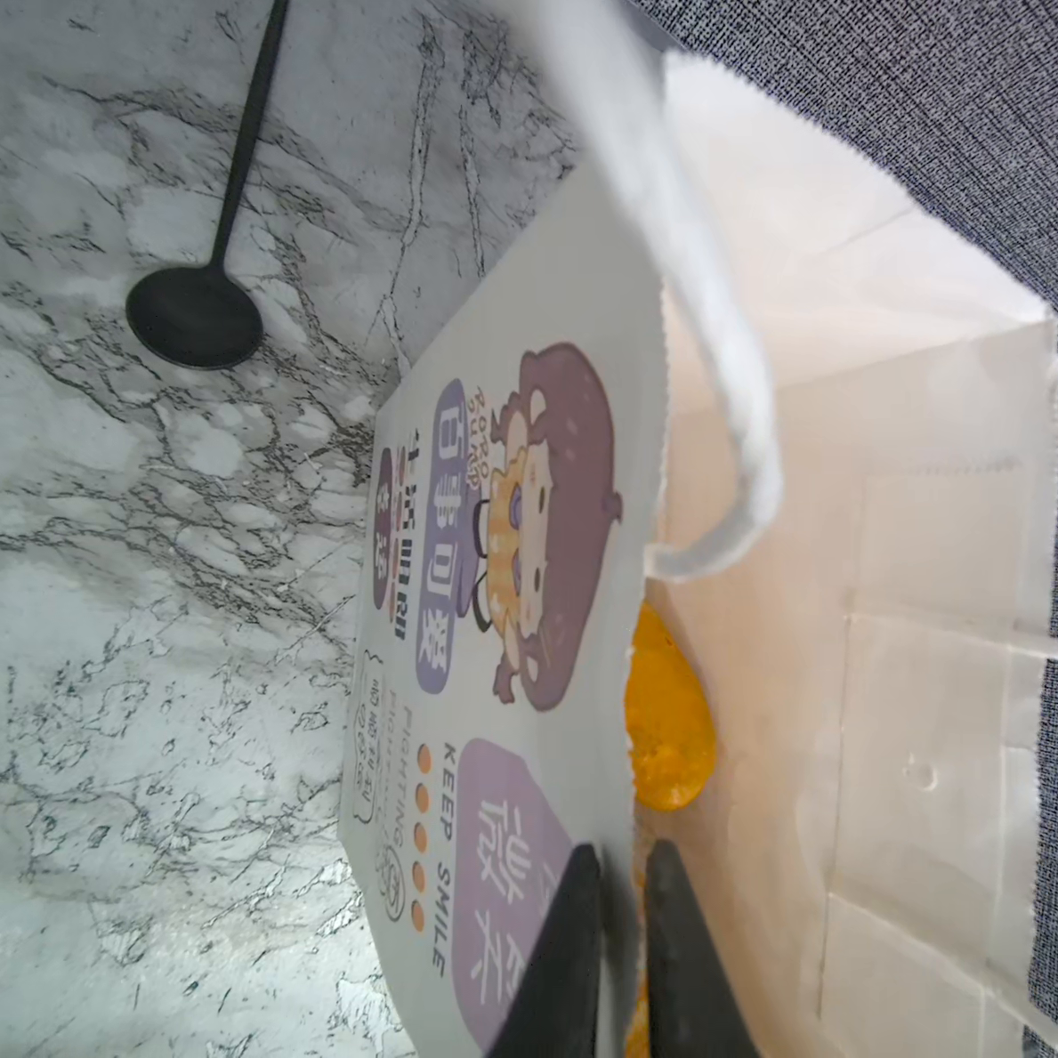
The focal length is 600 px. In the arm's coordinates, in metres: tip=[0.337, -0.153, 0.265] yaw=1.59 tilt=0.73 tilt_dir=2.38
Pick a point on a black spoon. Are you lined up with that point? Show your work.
Black spoon: pixel (194, 318)
Spot straight below the gripper: (515, 799)
Error right in the image ≈ -0.067 m
Error up in the image ≈ 0.148 m
Image right, in the arm's axes = (cos(yaw), sin(yaw)) = (cos(1.59), sin(1.59)) = (-0.019, 1.000)
Image up, in the arm's axes = (-sin(yaw), cos(yaw)) = (-1.000, -0.019)
Move = error right × image right + error up × image up = -0.067 × (-0.019, 1.000) + 0.148 × (-1.000, -0.019) = (-0.147, -0.070) m
Target = tip + move = (0.337, -0.153) + (-0.147, -0.070) = (0.190, -0.223) m
Distance to move = √((-0.147)² + (-0.070)²) = 0.163 m
Lined up (within 0.02 m)? 0.163 ≥ 0.02, so no
